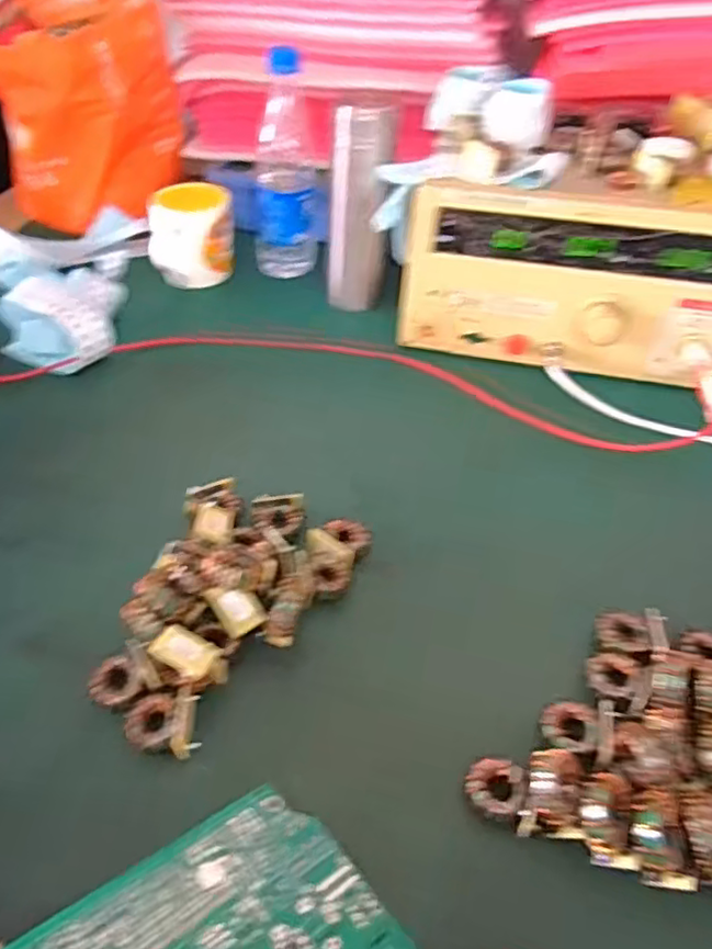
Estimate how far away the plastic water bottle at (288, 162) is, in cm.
74.3
